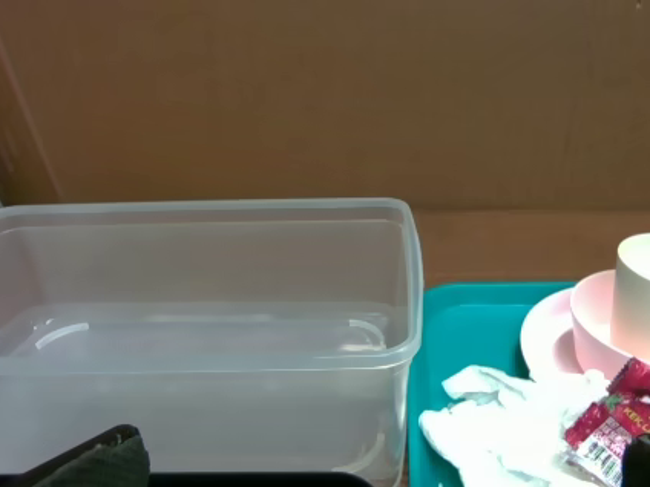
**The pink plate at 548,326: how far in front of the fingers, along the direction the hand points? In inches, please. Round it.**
Close to 10 in.

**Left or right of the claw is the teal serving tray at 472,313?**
I'd say right.

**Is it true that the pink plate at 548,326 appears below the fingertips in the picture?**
No.

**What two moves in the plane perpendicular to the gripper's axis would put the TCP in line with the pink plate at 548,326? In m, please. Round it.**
To line the gripper up with the pink plate at 548,326 in its own frame, it should move 0.12 m to the right and 0.13 m down.

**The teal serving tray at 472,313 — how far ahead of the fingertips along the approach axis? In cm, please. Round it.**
The teal serving tray at 472,313 is 29 cm ahead.

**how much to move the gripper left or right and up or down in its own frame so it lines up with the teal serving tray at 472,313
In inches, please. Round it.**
Move the gripper 3 in to the right and 5 in down.

